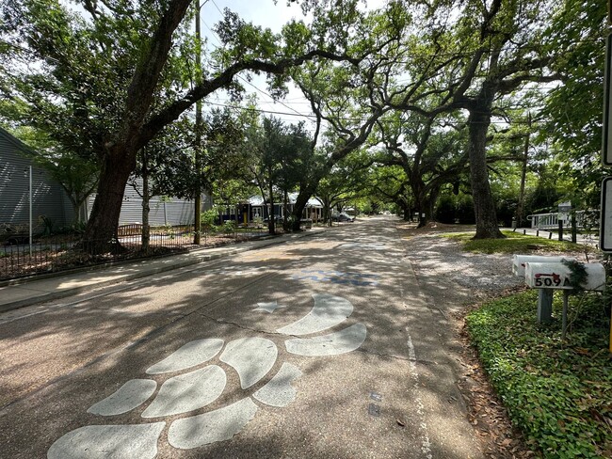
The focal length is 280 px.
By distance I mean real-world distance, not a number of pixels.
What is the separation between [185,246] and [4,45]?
8493 mm

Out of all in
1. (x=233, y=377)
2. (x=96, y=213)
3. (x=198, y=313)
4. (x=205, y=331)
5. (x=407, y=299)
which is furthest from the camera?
(x=96, y=213)

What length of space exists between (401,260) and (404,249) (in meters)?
3.14

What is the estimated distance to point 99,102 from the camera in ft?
30.3

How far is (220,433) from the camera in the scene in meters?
2.13

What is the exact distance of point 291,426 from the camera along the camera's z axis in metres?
2.22

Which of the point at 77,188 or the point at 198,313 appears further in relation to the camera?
the point at 77,188

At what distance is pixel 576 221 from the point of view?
181 inches

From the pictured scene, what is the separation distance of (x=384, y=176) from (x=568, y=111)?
3459cm

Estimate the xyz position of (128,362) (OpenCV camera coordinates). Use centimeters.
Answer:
(-204, 153, 319)

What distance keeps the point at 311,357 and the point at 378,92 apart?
58.1ft

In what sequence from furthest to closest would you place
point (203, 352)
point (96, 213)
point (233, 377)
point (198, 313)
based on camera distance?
1. point (96, 213)
2. point (198, 313)
3. point (203, 352)
4. point (233, 377)

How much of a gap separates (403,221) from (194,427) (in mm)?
48946

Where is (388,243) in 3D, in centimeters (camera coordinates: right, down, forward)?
(476, 79, 1603)

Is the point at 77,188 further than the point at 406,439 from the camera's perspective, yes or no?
Yes

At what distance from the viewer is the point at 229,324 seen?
13.9 ft

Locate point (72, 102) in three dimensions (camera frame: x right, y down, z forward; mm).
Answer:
(-7436, -4055, 8820)

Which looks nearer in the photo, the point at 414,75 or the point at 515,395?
the point at 515,395

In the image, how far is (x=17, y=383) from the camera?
9.43 ft

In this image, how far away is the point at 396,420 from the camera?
231 centimetres

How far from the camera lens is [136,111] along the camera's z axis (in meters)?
9.20

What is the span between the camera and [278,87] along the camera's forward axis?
1380 centimetres

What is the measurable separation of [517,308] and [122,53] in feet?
47.1
